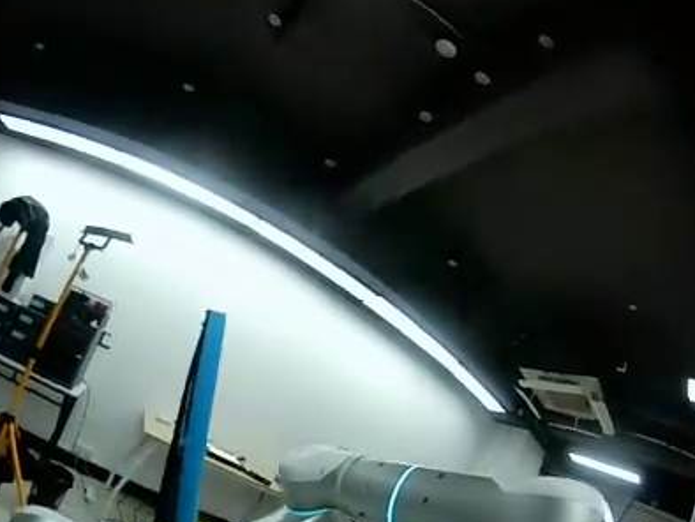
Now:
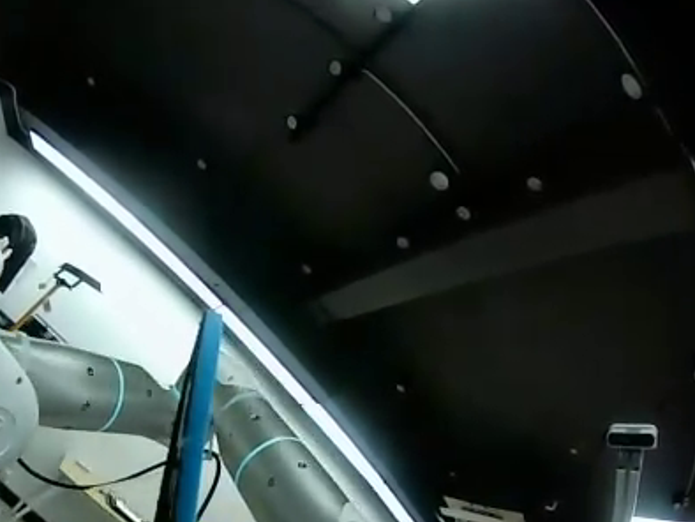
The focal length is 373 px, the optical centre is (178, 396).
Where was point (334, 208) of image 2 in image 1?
[343, 97]
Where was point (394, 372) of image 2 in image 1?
[444, 249]
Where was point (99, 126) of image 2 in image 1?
[68, 83]
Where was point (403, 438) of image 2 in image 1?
[467, 313]
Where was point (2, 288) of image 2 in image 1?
[30, 272]
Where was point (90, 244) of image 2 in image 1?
[104, 197]
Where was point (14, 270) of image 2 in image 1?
[36, 251]
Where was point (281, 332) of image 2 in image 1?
[324, 232]
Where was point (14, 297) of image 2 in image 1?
[46, 276]
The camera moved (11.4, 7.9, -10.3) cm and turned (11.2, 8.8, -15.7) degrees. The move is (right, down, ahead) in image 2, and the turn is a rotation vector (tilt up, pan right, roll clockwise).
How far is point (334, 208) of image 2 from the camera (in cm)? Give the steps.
In image 1: (343, 97)
Lens distortion: too large to triangulate
Depth by eye ≈ 224.4 cm
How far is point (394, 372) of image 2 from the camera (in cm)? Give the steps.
In image 1: (444, 249)
Lens distortion: too large to triangulate
Depth by eye ≈ 314.1 cm
